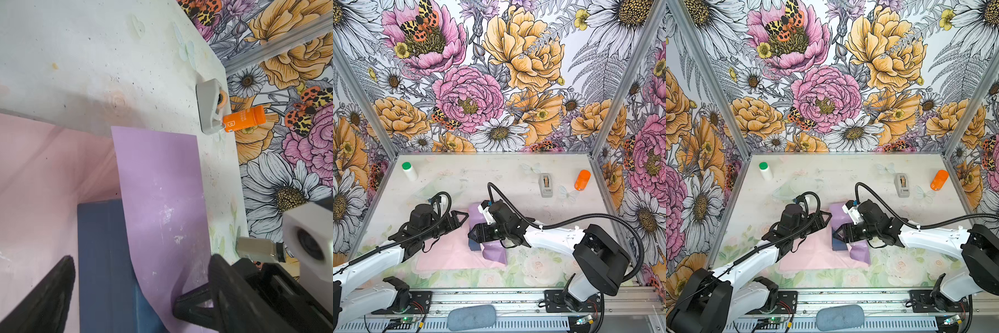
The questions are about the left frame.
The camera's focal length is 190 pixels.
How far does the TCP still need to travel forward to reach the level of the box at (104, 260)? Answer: About 47 millimetres
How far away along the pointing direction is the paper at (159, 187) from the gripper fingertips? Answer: About 77 millimetres
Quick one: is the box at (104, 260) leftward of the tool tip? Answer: Yes
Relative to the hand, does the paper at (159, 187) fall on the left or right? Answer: Right
